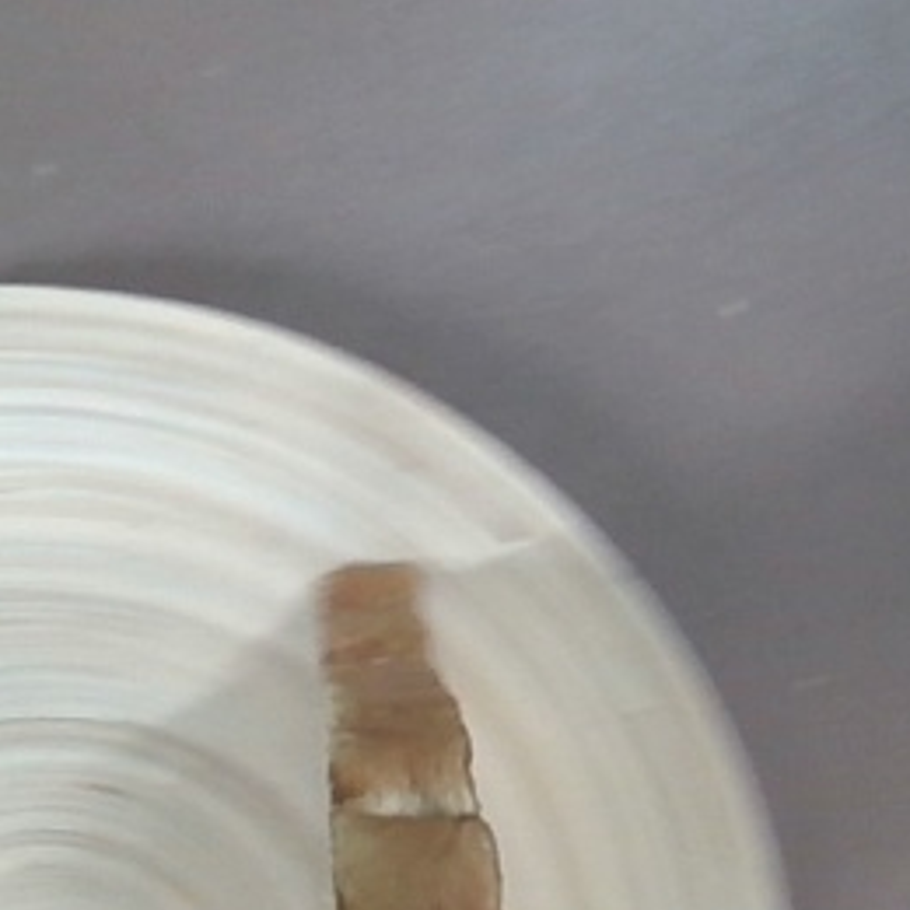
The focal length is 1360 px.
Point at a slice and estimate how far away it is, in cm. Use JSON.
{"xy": [404, 803], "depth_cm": 15.5}
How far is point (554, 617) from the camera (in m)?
0.268
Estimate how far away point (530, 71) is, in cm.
28.4
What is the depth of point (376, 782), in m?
0.159
